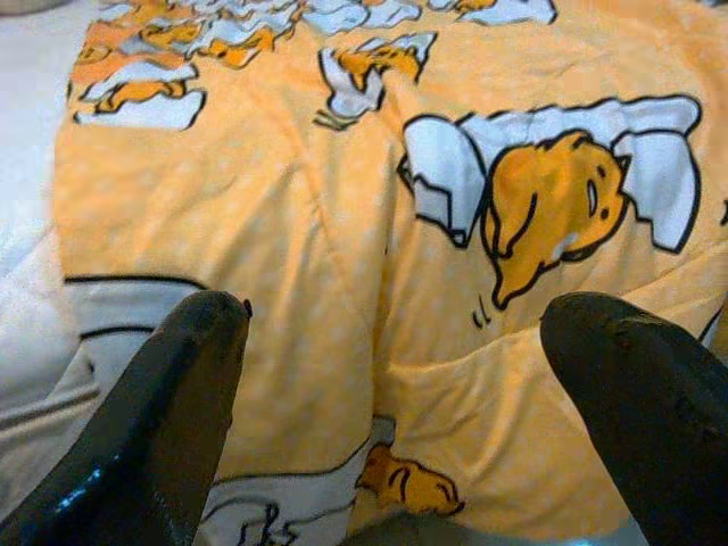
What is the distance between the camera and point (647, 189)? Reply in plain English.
The depth is 40.2 centimeters.
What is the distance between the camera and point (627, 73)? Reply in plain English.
The depth is 45.1 centimeters.
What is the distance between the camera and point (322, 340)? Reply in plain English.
The depth is 35.7 centimeters.
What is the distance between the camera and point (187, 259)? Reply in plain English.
The depth is 33.9 centimeters.
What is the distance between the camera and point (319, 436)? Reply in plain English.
The depth is 38.3 centimeters.
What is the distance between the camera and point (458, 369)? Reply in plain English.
The depth is 39.0 centimeters.
